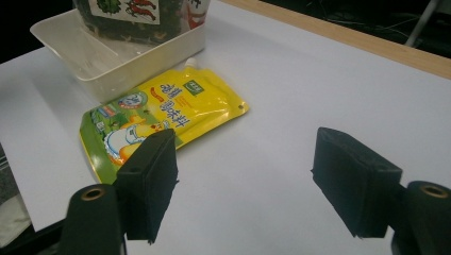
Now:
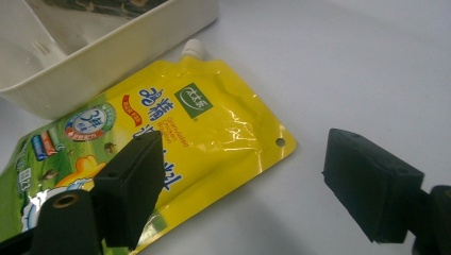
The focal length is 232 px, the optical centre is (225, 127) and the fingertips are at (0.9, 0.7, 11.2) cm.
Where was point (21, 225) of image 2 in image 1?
[104, 145]
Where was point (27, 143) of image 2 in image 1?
[94, 112]
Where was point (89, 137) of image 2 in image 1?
[134, 107]
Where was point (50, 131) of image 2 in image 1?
[108, 105]
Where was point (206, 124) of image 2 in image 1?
[201, 98]
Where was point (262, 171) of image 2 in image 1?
[231, 118]
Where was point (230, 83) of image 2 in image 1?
[214, 80]
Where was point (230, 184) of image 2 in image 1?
[215, 123]
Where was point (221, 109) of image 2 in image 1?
[209, 92]
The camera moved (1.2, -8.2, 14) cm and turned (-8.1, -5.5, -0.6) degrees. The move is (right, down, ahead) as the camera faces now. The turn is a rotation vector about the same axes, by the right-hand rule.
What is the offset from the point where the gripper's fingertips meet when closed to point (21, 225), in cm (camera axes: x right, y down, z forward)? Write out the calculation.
Match in image 1: (104, 145)
Lens distortion: small
Without the rotation = (104, 145) rotated by (8.1, 5.5, 0.6) degrees = (131, 111)
Parallax in y = 111 - 225 = -114 px
Pixels from centre = 111 - 127 = -16 px
Depth = (focal length × move down - pixels from centre × move ahead) / parallax = (232 × (-8.2) - (-16) × 14) / (-114) = (-1902.4 - (-224)) / (-114) = -1678.4 / (-114) = 14.7 cm
Right of the camera = (x - centre x) × depth / focal length = (21 - 225) × 14.7 / 232 = -12.9 cm
Down from the camera = (y - centre y) × depth / focal length = (225 - 127) × 14.7 / 232 = 6.2 cm
Offset = (right, down, depth) - fingertips = (-12.9, 6.2, 14.7) - (0.9, 0.7, 11.2) = (-13.8, 5.5, 3.5) cm
Would the fingertips close on that exact spot? no
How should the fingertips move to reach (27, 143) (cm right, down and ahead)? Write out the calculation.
Match in image 1: (94, 112)
Lens distortion: small
Without the rotation = (94, 112) rotated by (8.1, 5.5, 0.6) degrees = (120, 79)
Parallax in x = 120 - 27 = 93 px
Pixels from centre = 120 - 225 = -105 px
Depth = (focal length × move right - pixels from centre × move ahead) / parallax = (232 × 1.2 - (-105) × 14) / 93 = (278.4 - (-1470)) / 93 = 1748.4 / 93 = 18.8 cm
Right of the camera ≈ -16.2 cm
Down from the camera ≈ 1.4 cm
Offset = (right, down, depth) - fingertips = (-16.2, 1.4, 18.8) - (0.9, 0.7, 11.2) = (-17.1, 0.7, 7.6) cm
Would the fingertips close on that exact spot? no
